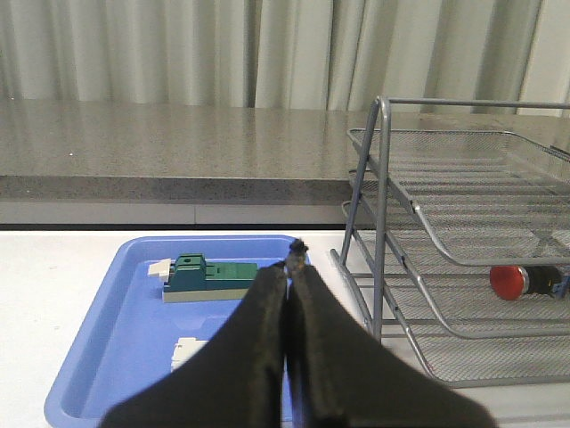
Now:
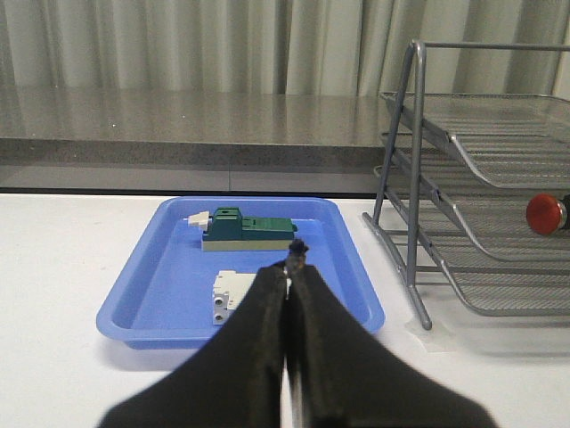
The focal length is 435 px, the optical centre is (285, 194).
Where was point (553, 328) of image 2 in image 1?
[515, 388]
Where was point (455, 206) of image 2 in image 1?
[419, 278]
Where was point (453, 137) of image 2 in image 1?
[417, 208]
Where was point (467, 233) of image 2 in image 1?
[430, 307]
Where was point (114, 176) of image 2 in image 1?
[71, 212]
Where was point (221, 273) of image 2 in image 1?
[180, 341]
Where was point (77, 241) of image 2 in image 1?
[29, 292]
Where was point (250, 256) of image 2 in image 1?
[214, 307]
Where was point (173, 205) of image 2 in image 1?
[134, 247]
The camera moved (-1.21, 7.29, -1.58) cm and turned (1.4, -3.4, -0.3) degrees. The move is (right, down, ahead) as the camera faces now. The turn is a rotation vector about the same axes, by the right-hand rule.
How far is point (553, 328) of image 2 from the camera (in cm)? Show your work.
Match in image 1: (515, 388)
Lens distortion: small
Without the rotation = (515, 388) rotated by (-1.4, 3.4, 0.3) degrees = (551, 409)
Parallax in y = 409 − 328 = 81 px
Pixels from centre = 409 − 194 = 215 px
Depth = (focal length × move down − pixels from centre × move ahead) ÷ parallax = (435 × 7.29 − 215 × (-1.58)) ÷ 81 = (3171.15 − (-339.7)) ÷ 81 = 3510.85 ÷ 81 = 43.3 cm
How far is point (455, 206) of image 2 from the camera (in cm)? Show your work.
Match in image 1: (419, 278)
Lens distortion: small
Without the rotation = (419, 278) rotated by (-1.4, 3.4, 0.3) degrees = (448, 292)
Parallax in y = 292 − 206 = 86 px
Pixels from centre = 292 − 194 = 98 px
Depth = (focal length × move down − pixels from centre × move ahead) ÷ parallax = (435 × 7.29 − 98 × (-1.58)) ÷ 86 = (3171.15 − (-154.84)) ÷ 86 = 3325.99 ÷ 86 = 38.7 cm
